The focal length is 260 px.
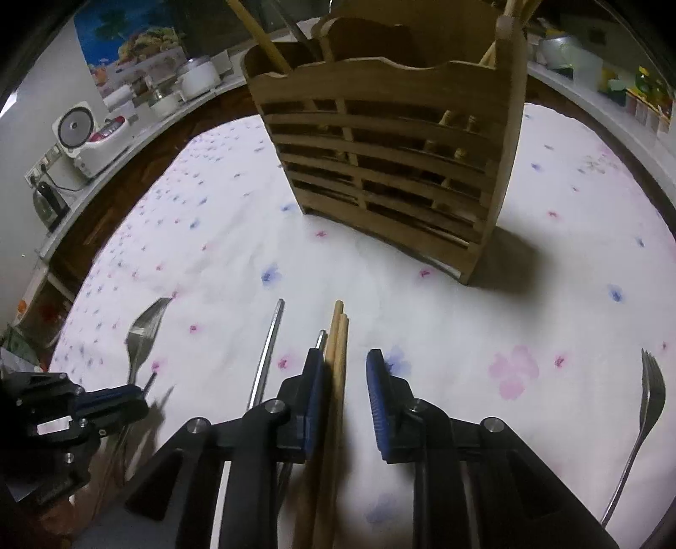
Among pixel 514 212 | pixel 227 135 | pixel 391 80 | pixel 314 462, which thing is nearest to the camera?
pixel 391 80

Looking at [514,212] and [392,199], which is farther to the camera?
[514,212]

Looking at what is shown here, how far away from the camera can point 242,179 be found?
261 millimetres

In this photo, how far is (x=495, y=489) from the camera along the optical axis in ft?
0.153

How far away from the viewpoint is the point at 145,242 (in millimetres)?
245

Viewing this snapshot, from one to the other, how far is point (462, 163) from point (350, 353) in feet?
0.340

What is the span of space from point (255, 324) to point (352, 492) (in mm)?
108

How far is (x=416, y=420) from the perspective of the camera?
7.4 cm

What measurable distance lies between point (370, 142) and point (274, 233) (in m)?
0.110

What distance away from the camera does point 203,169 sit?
319 millimetres

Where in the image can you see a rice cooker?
(91, 135)

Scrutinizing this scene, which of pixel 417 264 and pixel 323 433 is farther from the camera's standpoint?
pixel 417 264

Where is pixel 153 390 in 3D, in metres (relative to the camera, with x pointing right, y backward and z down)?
(-0.134, -0.137, 0.071)

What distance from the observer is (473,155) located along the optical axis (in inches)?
3.22

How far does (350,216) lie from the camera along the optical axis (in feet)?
0.554

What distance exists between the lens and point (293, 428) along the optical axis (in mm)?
73

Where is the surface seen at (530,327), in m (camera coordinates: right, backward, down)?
(0.103, -0.115, 0.021)

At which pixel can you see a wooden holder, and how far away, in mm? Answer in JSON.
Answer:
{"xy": [380, 139], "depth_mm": 106}

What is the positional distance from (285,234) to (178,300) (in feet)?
0.335
